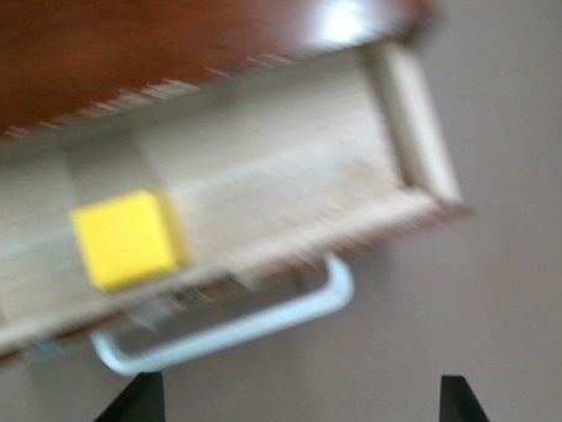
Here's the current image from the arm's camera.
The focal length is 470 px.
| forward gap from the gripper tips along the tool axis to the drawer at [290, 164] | 19 cm |
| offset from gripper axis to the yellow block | left by 11 cm, up by 3 cm |
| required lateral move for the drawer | left |
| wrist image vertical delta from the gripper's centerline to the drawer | up by 8 cm |
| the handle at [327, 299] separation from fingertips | 16 cm |
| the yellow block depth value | 28 cm |
